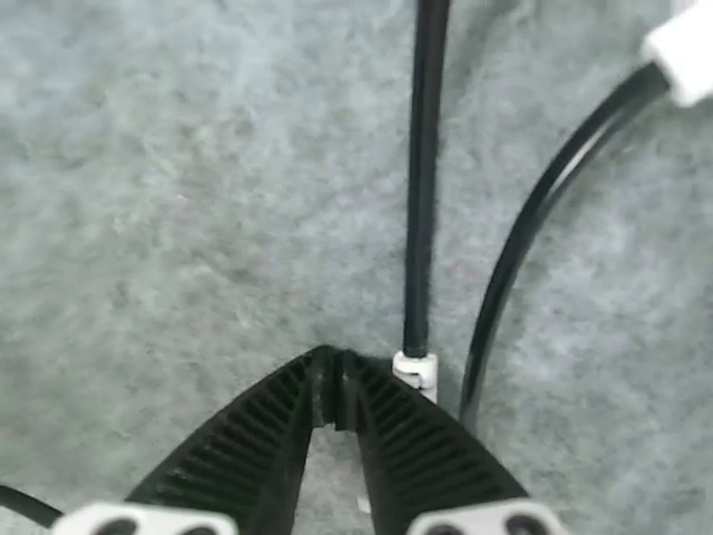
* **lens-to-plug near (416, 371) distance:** 11.1 cm
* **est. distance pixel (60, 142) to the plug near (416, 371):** 8.8 cm
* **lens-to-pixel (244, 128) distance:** 9.7 cm
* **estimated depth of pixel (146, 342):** 12.3 cm
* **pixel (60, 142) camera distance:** 10.3 cm
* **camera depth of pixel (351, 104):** 9.2 cm
